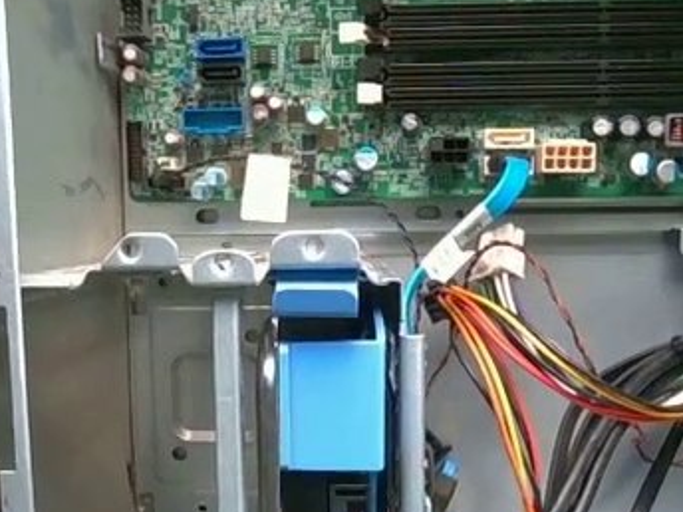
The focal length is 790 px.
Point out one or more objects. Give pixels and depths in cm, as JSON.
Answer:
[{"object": "disk", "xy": [328, 407], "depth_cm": 15.6}]

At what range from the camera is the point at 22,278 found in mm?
155

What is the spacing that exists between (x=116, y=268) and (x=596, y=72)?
0.202 meters

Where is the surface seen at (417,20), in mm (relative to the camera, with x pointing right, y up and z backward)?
(27, 83, -289)

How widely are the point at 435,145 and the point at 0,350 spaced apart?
0.177 m

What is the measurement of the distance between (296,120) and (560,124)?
96 millimetres

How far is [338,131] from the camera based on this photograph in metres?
0.294

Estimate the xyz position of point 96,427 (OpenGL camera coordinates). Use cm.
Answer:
(-8.4, -5.9, -26.3)

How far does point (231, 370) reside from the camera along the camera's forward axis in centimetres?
16.0

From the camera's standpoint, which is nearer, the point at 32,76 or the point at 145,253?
the point at 145,253

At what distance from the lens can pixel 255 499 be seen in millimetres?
168

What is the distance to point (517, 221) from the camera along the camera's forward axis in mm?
307

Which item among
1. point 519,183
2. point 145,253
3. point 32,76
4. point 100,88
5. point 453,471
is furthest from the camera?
point 453,471

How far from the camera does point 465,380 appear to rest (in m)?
0.314

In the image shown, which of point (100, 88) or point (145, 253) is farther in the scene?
point (100, 88)

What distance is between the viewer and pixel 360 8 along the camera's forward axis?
0.920 feet

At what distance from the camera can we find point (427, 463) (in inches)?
11.43

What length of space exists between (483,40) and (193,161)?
11.3 centimetres
